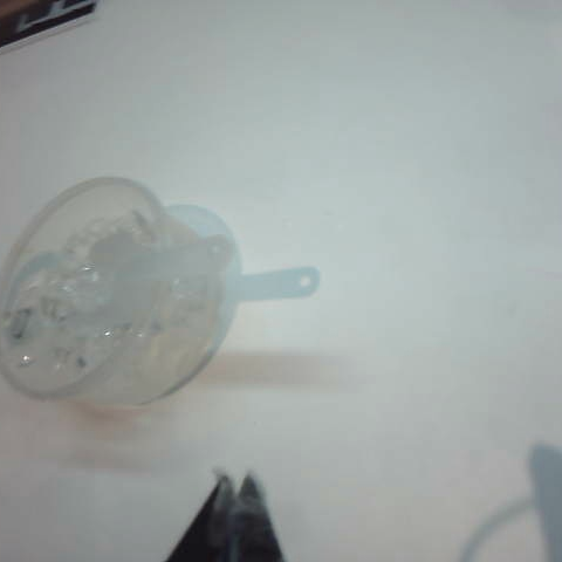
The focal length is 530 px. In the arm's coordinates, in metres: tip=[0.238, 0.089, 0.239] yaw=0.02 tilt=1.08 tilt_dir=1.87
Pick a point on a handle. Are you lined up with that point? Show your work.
Handle: at (279, 285)
Going straight down, the gripper lands at: (469, 528)
Error right in the image ≈ -0.106 m
Error up in the image ≈ 0.150 m
Image right, in the arm's axes = (cos(yaw), sin(yaw)) = (cos(0.02), sin(0.02)) = (1.000, 0.020)
Image up, in the arm's axes = (-sin(yaw), cos(yaw)) = (-0.020, 1.000)
Move = error right * image right + error up * image up = -0.106 * (1.000, 0.020) + 0.150 * (-0.020, 1.000) = (-0.109, 0.148) m
Target = tip + move = (0.238, 0.089) + (-0.109, 0.148) = (0.129, 0.237) m
Distance to move = sqrt((-0.109)^2 + 0.148^2) = 0.184 m
Lined up (within 0.02 m)? 0.184 >= 0.02, so no
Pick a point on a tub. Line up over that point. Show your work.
Tub: at (105, 294)
Going straight down, the gripper lands at: (469, 528)
Error right in the image ≈ -0.199 m
Error up in the image ≈ 0.134 m
Image right, in the arm's axes = (cos(yaw), sin(yaw)) = (cos(0.02), sin(0.02)) = (1.000, 0.020)
Image up, in the arm's axes = (-sin(yaw), cos(yaw)) = (-0.020, 1.000)
Move = error right * image right + error up * image up = -0.199 * (1.000, 0.020) + 0.134 * (-0.020, 1.000) = (-0.202, 0.130) m
Target = tip + move = (0.238, 0.089) + (-0.202, 0.130) = (0.036, 0.219) m
Distance to move = sqrt((-0.202)^2 + 0.130^2) = 0.240 m
Already lined up (within 0.02 m)? 0.240 >= 0.02, so no
